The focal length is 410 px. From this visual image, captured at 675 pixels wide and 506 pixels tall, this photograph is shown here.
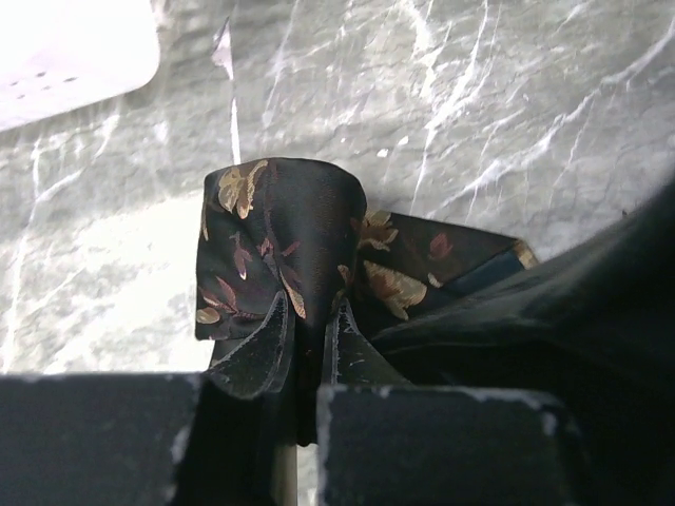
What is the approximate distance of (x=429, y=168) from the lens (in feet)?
0.612

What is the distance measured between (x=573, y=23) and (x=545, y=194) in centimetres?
7.4

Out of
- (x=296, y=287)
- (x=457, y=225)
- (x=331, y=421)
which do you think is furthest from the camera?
(x=457, y=225)

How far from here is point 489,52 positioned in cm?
18.1

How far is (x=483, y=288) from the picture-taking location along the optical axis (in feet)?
0.579

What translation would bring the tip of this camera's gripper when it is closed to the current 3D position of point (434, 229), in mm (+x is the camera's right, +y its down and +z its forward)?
(49, -29, 33)

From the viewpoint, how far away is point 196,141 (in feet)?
0.657

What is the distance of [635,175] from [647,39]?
2.25 inches

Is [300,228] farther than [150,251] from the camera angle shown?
No

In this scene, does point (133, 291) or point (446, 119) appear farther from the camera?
point (133, 291)

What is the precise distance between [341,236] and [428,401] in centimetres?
8.8

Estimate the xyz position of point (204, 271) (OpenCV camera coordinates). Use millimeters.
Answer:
(-53, 6, 165)

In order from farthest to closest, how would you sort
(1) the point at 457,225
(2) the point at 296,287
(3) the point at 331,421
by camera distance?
(1) the point at 457,225, (2) the point at 296,287, (3) the point at 331,421

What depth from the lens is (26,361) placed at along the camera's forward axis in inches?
8.54

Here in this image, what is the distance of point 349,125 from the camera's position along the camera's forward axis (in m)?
0.191

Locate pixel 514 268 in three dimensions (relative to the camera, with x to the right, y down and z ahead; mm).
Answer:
(77, 5, 178)

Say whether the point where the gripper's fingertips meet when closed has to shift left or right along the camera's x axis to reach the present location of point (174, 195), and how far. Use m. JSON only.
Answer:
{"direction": "left", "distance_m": 0.074}

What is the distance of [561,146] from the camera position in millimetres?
179

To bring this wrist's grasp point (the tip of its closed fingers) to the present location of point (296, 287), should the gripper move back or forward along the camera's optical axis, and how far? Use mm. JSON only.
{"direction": "back", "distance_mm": 34}

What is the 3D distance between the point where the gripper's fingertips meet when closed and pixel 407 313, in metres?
0.045

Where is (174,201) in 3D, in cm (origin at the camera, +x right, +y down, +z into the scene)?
(-8.0, -2.7, 20.3)

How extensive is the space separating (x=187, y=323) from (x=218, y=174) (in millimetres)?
90

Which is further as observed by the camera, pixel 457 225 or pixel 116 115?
pixel 116 115

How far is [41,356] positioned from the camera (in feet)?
0.708

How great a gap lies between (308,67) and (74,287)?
6.38 inches

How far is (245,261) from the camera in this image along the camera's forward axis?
147mm

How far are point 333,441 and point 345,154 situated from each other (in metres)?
0.171
